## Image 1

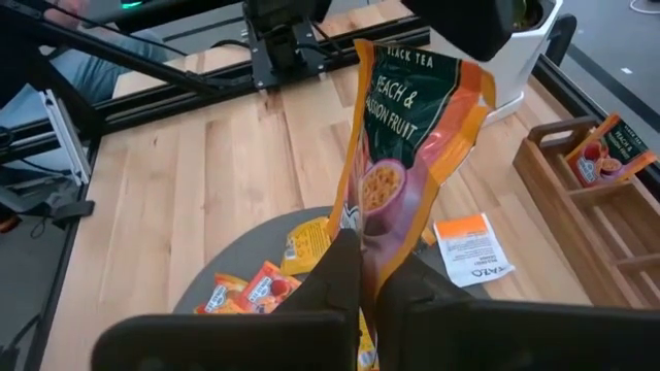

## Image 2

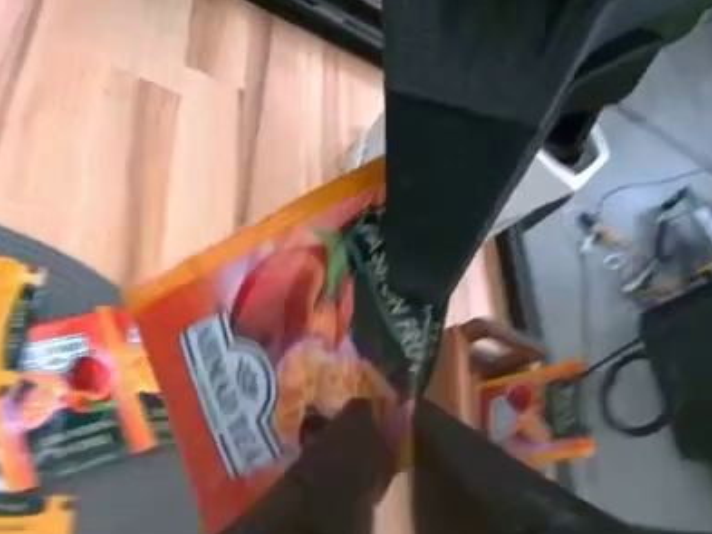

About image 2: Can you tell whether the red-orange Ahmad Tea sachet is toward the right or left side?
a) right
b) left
b

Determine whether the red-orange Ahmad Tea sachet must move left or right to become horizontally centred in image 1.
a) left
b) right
a

